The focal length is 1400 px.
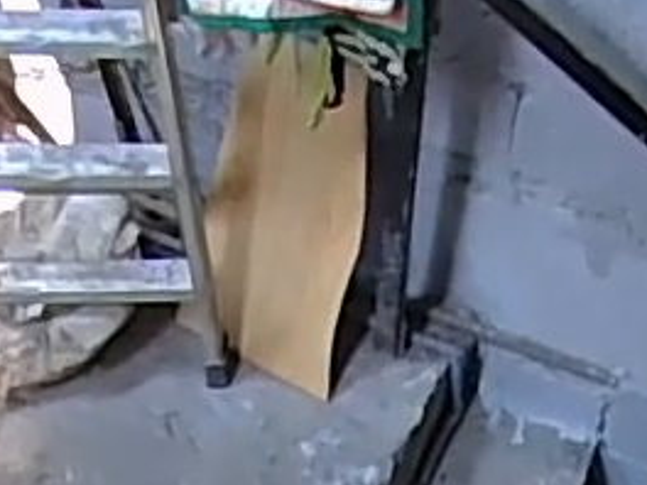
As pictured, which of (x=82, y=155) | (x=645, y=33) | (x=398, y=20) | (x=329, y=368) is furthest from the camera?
(x=329, y=368)

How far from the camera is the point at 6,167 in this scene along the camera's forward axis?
7.178ft

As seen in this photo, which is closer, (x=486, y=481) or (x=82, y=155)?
(x=82, y=155)

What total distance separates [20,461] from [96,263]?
1.182 feet

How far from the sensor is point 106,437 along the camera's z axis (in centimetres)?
237.2

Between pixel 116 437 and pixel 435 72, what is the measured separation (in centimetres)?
81.7

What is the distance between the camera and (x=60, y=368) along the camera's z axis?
7.699 feet

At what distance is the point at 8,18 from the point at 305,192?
593mm

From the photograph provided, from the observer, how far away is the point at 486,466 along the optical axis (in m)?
2.55

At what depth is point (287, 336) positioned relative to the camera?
2.40 metres

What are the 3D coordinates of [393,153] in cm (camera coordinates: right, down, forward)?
(10.8, -13.8, 215.6)

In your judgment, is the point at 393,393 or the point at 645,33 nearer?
the point at 645,33

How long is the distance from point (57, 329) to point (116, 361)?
0.14 meters

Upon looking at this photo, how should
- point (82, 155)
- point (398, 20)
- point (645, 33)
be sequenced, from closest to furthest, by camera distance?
point (398, 20) < point (645, 33) < point (82, 155)

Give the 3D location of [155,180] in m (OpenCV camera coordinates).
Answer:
(-0.258, -0.096, 2.154)

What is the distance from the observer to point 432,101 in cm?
219.8

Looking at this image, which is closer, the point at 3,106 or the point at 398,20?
the point at 398,20

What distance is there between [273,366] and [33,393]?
414mm

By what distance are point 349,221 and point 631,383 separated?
0.60 meters

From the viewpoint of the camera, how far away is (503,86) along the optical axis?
2.14 m

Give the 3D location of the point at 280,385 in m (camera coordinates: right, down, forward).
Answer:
(-0.074, 0.247, 2.405)

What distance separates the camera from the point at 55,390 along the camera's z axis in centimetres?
242.4

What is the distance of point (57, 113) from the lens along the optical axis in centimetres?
256.6
